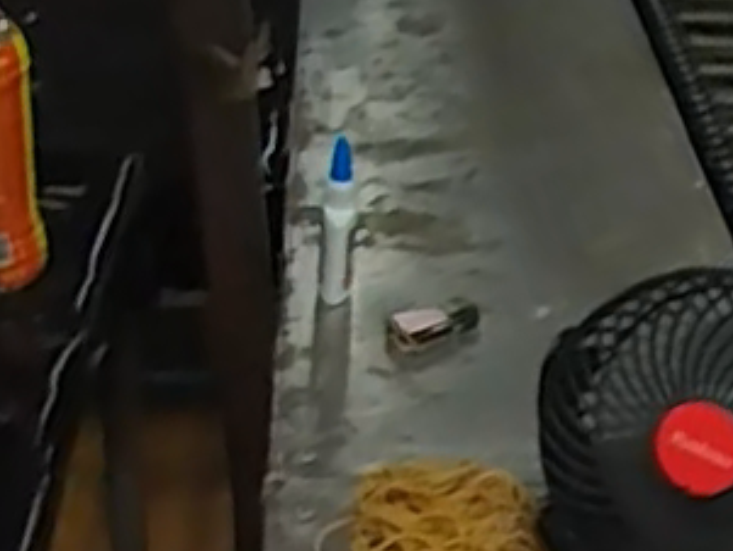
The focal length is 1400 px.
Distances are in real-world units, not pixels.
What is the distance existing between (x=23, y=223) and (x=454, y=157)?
12.07 inches

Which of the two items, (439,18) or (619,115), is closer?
(619,115)

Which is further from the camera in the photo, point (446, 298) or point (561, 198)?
point (561, 198)

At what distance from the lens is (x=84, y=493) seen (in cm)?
167.5

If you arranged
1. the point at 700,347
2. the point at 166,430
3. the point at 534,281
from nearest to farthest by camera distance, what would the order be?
the point at 700,347
the point at 534,281
the point at 166,430

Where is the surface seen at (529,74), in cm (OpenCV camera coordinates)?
(12.6, -15.6, 108.8)

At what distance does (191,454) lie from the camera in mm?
1670

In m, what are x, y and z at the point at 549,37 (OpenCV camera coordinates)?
(0.145, -0.189, 1.117)

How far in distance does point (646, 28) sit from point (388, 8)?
22.2 cm

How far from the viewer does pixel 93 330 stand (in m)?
0.86

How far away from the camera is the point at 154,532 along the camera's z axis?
5.538 feet

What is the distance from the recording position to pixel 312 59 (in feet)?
3.64

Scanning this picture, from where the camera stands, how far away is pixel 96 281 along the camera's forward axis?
89.8 centimetres

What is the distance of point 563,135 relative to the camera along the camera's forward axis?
3.356 feet

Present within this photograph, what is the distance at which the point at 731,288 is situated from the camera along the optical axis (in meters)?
0.59

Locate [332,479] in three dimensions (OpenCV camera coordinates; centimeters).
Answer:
(-1.8, 10.7, 73.0)

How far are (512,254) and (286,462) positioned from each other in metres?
0.26

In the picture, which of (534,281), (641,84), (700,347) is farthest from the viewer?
(641,84)

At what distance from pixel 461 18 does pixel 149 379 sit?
0.68 metres

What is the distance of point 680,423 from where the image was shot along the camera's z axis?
0.56 meters

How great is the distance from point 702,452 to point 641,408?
67 mm

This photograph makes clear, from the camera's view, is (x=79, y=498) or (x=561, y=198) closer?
(x=561, y=198)

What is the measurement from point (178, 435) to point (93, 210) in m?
0.79
